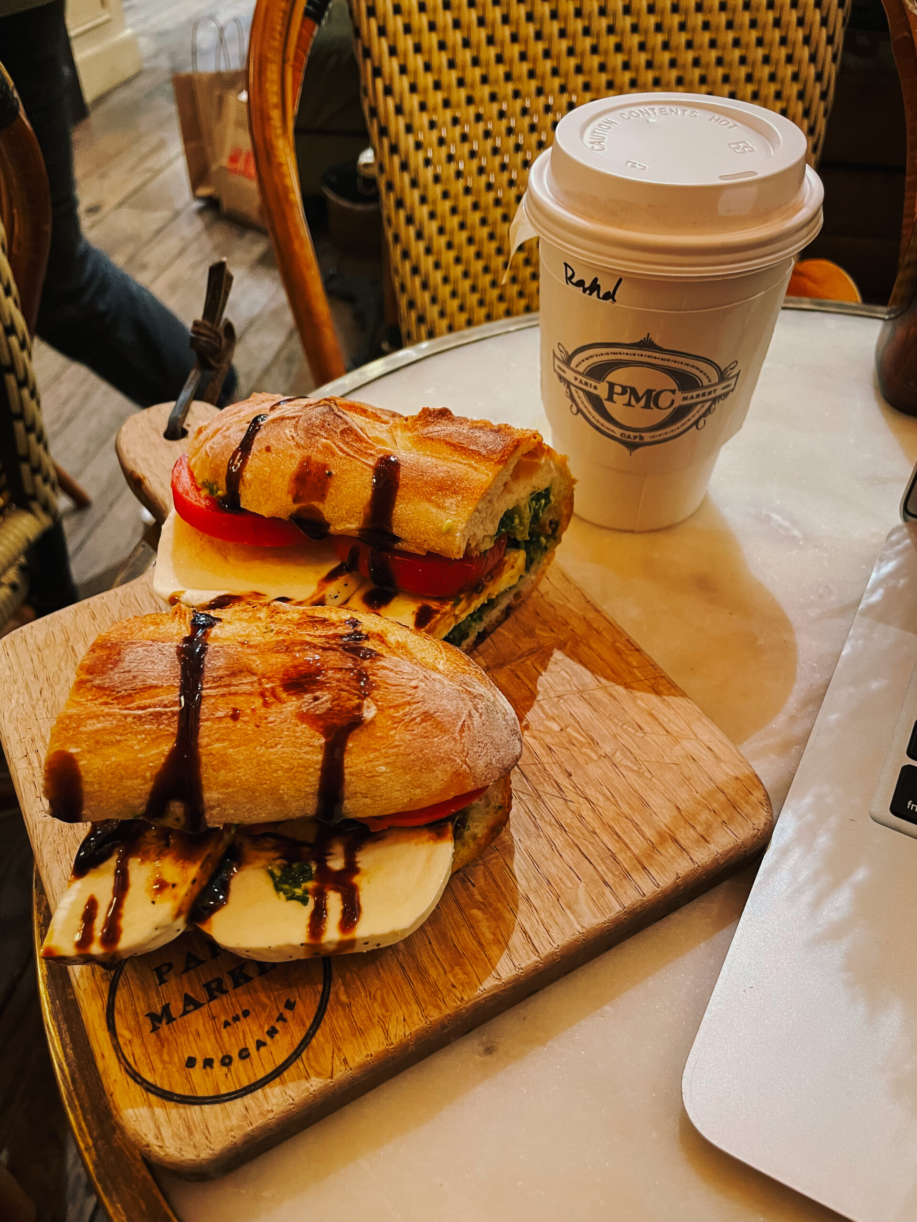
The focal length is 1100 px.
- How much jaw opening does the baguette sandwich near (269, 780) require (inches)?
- 3.7 inches
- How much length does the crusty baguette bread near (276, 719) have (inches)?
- 4.7 inches
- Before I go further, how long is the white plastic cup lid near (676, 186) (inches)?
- 3.4 inches
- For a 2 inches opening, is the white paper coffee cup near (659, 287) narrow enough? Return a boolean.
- false
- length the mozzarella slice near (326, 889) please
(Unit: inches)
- 2.7 inches
